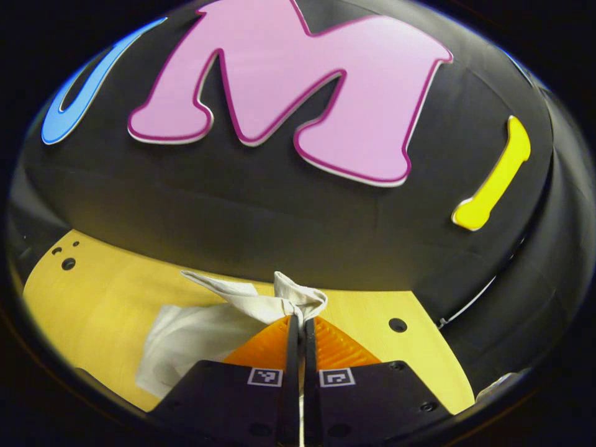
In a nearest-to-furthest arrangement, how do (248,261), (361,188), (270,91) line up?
(270,91) → (361,188) → (248,261)

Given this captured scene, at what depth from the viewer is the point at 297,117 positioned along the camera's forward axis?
177 mm

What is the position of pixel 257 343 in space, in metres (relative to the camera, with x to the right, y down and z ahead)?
(-0.023, 0.076, 0.091)

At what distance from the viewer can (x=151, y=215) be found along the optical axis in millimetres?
265

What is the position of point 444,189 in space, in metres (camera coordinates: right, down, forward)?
(0.218, -0.060, 0.235)

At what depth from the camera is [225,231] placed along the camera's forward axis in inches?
11.79

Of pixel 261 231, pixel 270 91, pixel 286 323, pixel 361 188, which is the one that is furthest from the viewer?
pixel 261 231

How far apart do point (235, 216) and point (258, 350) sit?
220 mm

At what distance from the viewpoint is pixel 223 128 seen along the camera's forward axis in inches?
7.07

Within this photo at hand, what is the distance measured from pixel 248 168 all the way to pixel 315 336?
20.0 centimetres

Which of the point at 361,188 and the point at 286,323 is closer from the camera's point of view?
the point at 286,323

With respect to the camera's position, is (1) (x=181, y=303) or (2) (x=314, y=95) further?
(1) (x=181, y=303)

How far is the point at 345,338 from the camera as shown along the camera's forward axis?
95mm

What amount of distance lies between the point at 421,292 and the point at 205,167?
645 millimetres

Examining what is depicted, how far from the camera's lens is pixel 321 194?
248 millimetres

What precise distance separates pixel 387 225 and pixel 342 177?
124mm

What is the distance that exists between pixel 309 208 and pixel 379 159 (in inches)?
4.57

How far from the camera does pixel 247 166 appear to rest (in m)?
0.21

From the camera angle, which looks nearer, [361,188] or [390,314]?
[361,188]

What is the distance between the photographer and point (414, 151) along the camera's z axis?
0.20 metres

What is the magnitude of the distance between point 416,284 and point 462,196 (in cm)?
32.8

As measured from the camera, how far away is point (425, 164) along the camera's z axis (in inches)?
8.30

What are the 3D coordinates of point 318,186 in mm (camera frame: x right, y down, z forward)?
(25, -52, 239)
